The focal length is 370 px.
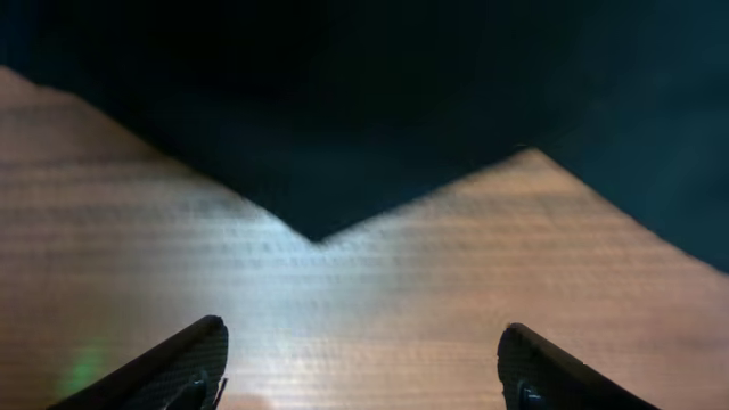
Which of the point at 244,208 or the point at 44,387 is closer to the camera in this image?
the point at 244,208

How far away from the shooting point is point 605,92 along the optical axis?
4.13 inches

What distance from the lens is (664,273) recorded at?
0.508 ft

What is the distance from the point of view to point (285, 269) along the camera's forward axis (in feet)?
0.411

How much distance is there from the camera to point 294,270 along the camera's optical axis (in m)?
0.126

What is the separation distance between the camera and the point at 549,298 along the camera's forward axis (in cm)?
15.4

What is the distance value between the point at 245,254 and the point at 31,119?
64mm

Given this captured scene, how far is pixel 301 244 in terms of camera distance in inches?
4.73

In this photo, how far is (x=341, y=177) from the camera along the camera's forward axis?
0.357ft

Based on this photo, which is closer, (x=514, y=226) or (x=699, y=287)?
(x=514, y=226)

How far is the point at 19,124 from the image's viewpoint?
88 millimetres

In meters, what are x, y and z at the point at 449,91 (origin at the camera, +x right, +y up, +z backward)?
(0.022, 0.031, -0.099)

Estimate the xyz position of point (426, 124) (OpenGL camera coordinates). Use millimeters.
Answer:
(17, 23, -103)

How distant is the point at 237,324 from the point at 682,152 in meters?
0.165

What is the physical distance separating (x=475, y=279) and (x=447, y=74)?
79 mm

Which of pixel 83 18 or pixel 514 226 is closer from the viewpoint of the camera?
pixel 83 18

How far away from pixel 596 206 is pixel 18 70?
16.8 centimetres
